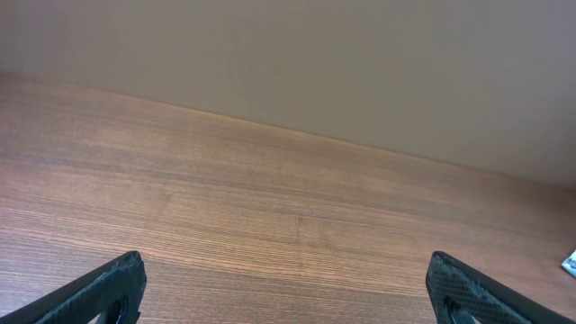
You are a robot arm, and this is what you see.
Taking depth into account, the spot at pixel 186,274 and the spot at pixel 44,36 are 0.519 meters apart.
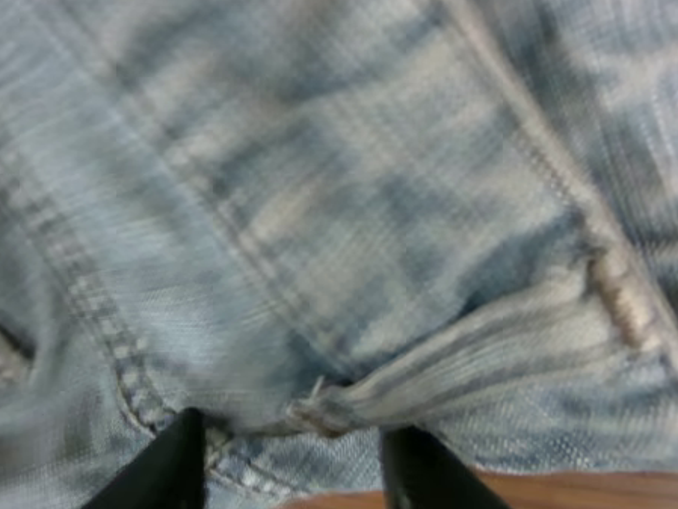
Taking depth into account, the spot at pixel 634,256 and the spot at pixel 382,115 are 0.055 meters apart.
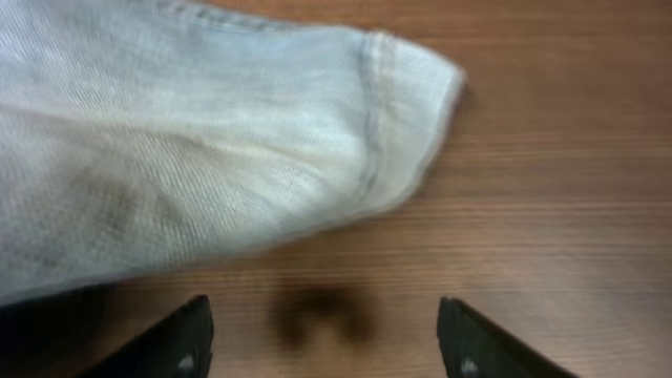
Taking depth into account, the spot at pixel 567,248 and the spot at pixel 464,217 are 0.040 meters apart.
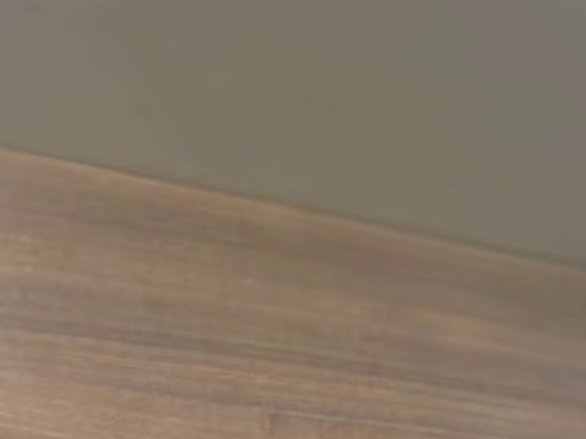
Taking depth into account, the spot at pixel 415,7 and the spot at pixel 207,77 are 0.170 meters apart.
